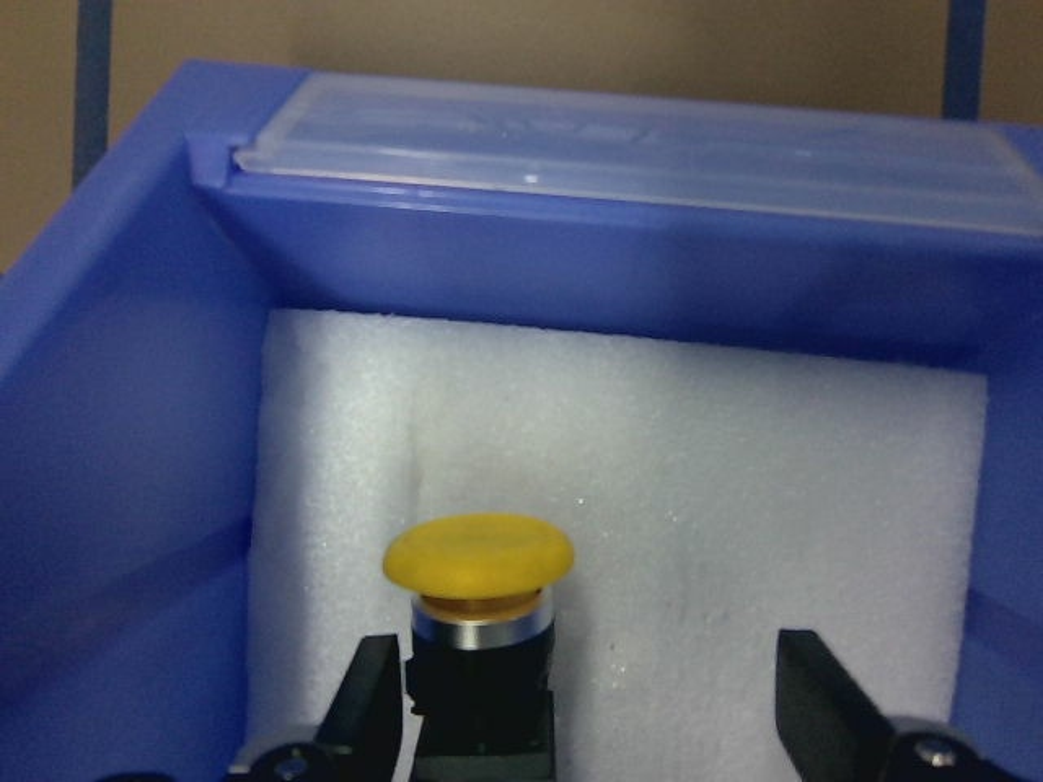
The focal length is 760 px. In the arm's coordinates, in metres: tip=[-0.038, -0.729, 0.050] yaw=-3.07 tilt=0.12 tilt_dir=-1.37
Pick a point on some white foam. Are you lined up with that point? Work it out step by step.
White foam: at (740, 496)
Going straight down, the gripper lands at: (580, 634)
Error right in the image ≈ 0.038 m
Error up in the image ≈ 0.033 m
Image right, in the arm's axes = (cos(yaw), sin(yaw)) = (cos(-3.07), sin(-3.07)) = (-0.997, -0.072)
Image up, in the arm's axes = (-sin(yaw), cos(yaw)) = (0.072, -0.997)
Move = error right × image right + error up × image up = 0.038 × (-0.997, -0.072) + 0.033 × (0.072, -0.997) = (-0.036, -0.036) m
Goal = tip + move = (-0.038, -0.729) + (-0.036, -0.036) = (-0.074, -0.765) m
Length of the move = √((-0.036)² + (-0.036)²) = 0.051 m
Lined up (within 0.02 m)? 0.051 ≥ 0.02, so no
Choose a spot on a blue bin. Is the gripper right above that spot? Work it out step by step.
Blue bin: at (831, 235)
Going straight down, the gripper lands at: (580, 634)
Error right in the image ≈ 0.048 m
Error up in the image ≈ 0.087 m
Image right, in the arm's axes = (cos(yaw), sin(yaw)) = (cos(-3.07), sin(-3.07)) = (-0.997, -0.072)
Image up, in the arm's axes = (-sin(yaw), cos(yaw)) = (0.072, -0.997)
Move = error right × image right + error up × image up = 0.048 × (-0.997, -0.072) + 0.087 × (0.072, -0.997) = (-0.042, -0.090) m
Goal = tip + move = (-0.038, -0.729) + (-0.042, -0.090) = (-0.080, -0.819) m
Length of the move = √((-0.042)² + (-0.090)²) = 0.099 m
Lined up (within 0.02 m)? 0.099 ≥ 0.02, so no
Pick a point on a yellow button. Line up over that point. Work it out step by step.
Yellow button: at (476, 554)
Going straight down, the gripper lands at: (580, 634)
Error right in the image ≈ -0.021 m
Error up in the image ≈ 0.028 m
Image right, in the arm's axes = (cos(yaw), sin(yaw)) = (cos(-3.07), sin(-3.07)) = (-0.997, -0.072)
Image up, in the arm's axes = (-sin(yaw), cos(yaw)) = (0.072, -0.997)
Move = error right × image right + error up × image up = -0.021 × (-0.997, -0.072) + 0.028 × (0.072, -0.997) = (0.023, -0.026) m
Goal = tip + move = (-0.038, -0.729) + (0.023, -0.026) = (-0.015, -0.755) m
Length of the move = √(0.023² + (-0.026)²) = 0.035 m
Already lined up (within 0.02 m)? 0.035 ≥ 0.02, so no
